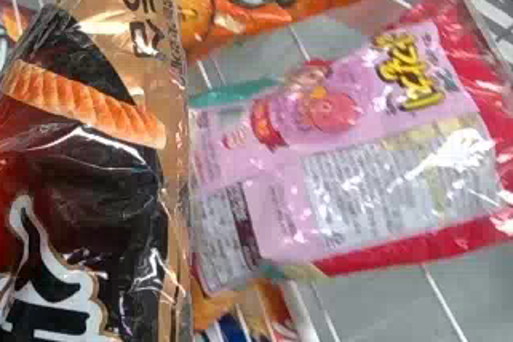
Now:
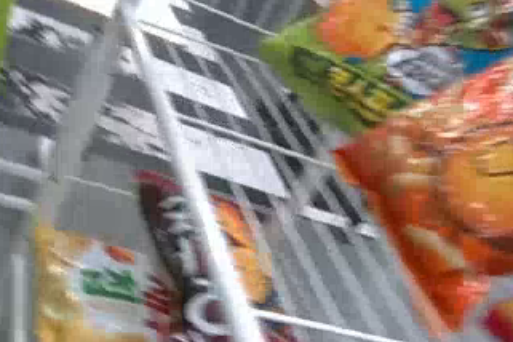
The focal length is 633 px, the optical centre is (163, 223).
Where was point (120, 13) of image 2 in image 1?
out of view
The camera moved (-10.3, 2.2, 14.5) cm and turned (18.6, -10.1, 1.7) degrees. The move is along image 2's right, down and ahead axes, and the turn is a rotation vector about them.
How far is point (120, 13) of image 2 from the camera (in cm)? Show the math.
In image 1: out of view, so can't triangulate
Estimated depth ~ 50.7 cm
